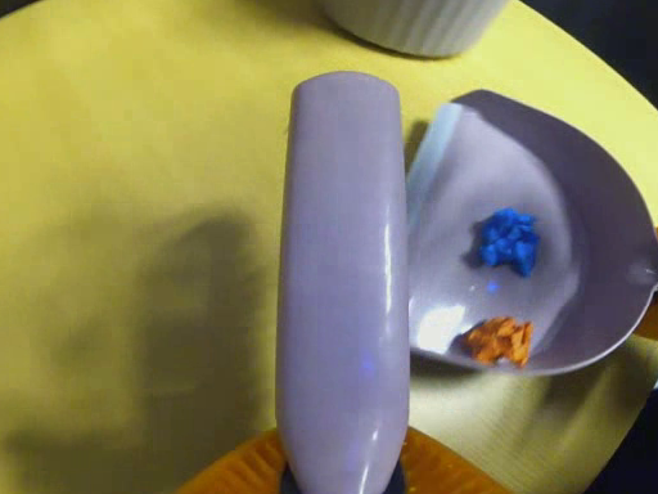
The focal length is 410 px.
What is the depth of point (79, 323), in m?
0.190
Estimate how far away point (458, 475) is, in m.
0.099
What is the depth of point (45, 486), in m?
0.150
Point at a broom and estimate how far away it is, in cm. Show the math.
Location: (342, 286)
Opposite edges: (276, 384), (408, 384)
Size in the image = 408 - 276 = 132 px
Real size: about 3.7 cm
Distance from the camera = focal length * real size / size in the image = 410 * 3.7 / 132 = 11.5 cm
